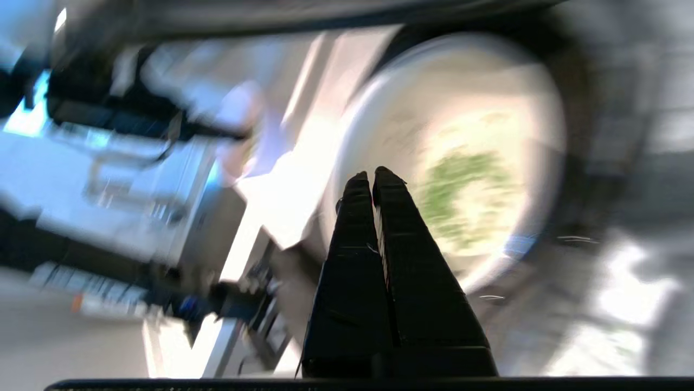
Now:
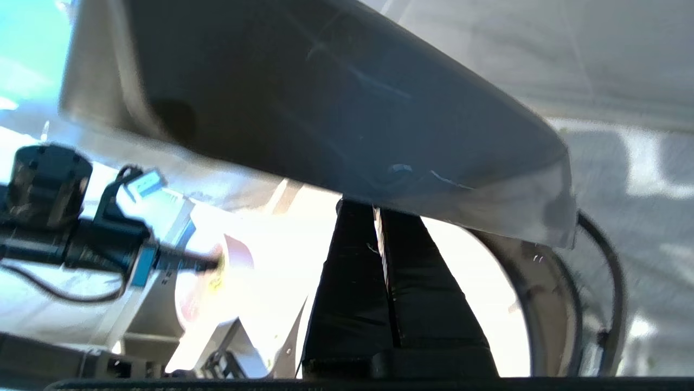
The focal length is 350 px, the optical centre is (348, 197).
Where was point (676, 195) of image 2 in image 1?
out of view
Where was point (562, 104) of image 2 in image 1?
out of view
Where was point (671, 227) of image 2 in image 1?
out of view
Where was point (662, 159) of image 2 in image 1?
out of view
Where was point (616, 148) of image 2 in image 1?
out of view
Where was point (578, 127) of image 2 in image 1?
out of view
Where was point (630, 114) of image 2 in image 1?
out of view
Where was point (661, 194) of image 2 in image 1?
out of view
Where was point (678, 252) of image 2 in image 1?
out of view
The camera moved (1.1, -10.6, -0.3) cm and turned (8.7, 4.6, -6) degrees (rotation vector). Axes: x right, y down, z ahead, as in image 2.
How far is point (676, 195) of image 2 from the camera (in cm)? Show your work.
Match in image 1: out of view, so can't triangulate
Estimated depth: about 31.7 cm
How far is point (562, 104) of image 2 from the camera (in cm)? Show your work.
Match in image 1: out of view, so can't triangulate
Estimated depth: about 37.4 cm
